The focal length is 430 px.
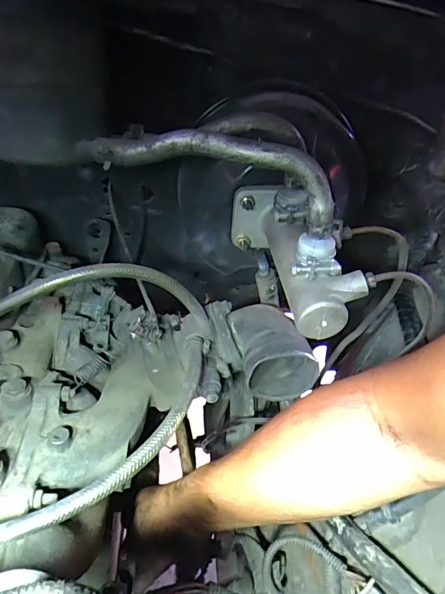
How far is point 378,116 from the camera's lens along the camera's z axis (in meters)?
0.476

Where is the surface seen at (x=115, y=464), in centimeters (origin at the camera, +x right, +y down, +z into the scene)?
(-9.2, 14.5, 36.8)

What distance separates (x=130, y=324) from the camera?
0.422m

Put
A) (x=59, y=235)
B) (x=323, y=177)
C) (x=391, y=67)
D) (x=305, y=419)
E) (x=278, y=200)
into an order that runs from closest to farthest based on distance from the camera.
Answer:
(x=323, y=177)
(x=305, y=419)
(x=278, y=200)
(x=391, y=67)
(x=59, y=235)

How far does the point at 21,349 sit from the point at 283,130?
32.5 centimetres

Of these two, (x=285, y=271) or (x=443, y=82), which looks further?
(x=443, y=82)

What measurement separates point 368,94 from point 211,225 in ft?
0.733

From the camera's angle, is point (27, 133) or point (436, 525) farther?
point (436, 525)

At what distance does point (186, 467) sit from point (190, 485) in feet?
0.733

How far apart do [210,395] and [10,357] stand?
20.1cm

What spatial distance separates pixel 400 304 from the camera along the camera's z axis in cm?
48.6

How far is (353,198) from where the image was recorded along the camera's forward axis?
0.469 metres

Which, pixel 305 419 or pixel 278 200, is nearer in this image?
pixel 305 419

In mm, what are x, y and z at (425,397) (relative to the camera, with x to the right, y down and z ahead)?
(126, 63, 266)

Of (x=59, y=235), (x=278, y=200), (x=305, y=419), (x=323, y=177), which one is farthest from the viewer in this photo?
(x=59, y=235)

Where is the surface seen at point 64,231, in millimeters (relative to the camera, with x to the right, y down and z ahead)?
(-239, -99, 647)

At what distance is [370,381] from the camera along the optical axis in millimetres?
316

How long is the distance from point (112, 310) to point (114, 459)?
200 millimetres

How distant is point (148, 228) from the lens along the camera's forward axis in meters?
0.631

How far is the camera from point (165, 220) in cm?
63.5

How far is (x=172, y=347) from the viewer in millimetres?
431

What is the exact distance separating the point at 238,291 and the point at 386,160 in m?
0.323

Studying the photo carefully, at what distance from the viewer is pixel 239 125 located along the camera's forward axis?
31.6 centimetres
